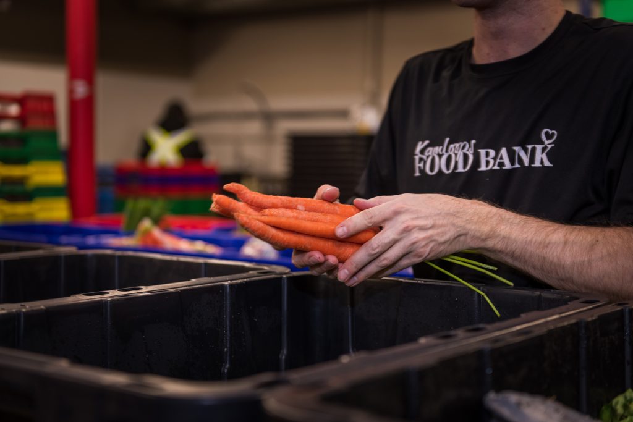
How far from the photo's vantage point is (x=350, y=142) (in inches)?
200

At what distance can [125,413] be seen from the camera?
0.69 metres

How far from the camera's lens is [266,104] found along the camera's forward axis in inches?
409

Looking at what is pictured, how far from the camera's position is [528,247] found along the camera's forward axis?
4.60 ft

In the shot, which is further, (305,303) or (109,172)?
(109,172)

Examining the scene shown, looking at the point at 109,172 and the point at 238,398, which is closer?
the point at 238,398

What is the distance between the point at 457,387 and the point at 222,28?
10645mm

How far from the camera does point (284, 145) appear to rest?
10.1 m

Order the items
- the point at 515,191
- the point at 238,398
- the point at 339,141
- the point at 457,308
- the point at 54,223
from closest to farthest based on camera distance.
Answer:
the point at 238,398
the point at 457,308
the point at 515,191
the point at 54,223
the point at 339,141

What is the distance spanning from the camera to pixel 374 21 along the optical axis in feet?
30.7

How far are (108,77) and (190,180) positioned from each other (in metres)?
4.24

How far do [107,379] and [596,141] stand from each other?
3.95 ft

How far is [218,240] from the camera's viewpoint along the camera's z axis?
318cm

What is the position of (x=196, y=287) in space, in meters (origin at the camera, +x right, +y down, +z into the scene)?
(-0.20, 0.13, 1.30)

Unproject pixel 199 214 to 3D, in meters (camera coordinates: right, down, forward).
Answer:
(-1.00, 0.03, 6.62)

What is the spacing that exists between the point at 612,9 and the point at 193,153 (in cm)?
598

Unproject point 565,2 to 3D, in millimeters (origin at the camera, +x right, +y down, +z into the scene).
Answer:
(2624, -2197, 8148)

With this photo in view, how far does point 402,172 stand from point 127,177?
4.89 metres

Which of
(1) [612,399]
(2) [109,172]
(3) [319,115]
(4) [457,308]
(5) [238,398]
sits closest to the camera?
(5) [238,398]

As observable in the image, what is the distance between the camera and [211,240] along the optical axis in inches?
127

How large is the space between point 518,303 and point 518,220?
0.17 metres

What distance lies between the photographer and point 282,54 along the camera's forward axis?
10.3m

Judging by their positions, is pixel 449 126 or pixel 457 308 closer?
pixel 457 308
